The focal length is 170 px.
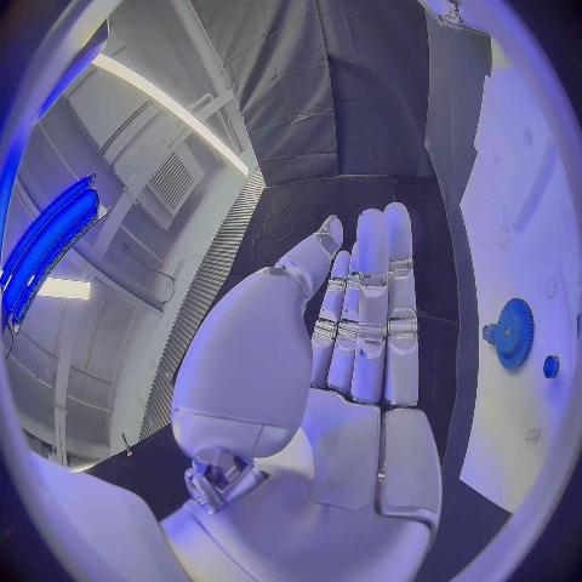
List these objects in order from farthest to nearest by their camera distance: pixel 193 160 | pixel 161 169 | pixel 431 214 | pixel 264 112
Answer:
1. pixel 193 160
2. pixel 161 169
3. pixel 264 112
4. pixel 431 214

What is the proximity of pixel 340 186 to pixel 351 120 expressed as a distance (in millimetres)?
406

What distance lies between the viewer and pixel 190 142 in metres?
1.506

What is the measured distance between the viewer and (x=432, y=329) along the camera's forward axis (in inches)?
23.04

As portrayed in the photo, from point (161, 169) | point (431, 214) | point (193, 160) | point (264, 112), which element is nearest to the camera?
point (431, 214)

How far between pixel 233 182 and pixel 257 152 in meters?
0.864

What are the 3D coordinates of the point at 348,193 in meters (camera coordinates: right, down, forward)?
(0.379, -0.546, 1.028)

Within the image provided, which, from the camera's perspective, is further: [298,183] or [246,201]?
[246,201]

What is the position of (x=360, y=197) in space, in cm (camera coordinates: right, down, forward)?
(44.9, -50.9, 98.3)

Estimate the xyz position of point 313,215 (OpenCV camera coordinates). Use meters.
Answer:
(0.130, -0.410, 1.050)

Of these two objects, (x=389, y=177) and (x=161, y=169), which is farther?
(x=161, y=169)

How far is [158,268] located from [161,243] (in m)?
0.261

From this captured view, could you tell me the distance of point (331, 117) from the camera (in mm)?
859

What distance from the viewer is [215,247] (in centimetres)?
146.3

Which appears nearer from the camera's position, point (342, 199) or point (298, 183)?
point (342, 199)

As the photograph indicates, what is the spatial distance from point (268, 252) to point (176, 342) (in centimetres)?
107.3

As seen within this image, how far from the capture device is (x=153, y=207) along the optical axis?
137.5cm

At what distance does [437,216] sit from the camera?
0.744m

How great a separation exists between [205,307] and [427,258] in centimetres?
155.4

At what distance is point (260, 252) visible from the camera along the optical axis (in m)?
1.089

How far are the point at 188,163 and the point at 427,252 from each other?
2448 mm

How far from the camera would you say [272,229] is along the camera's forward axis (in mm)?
1132

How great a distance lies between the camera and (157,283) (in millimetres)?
1573
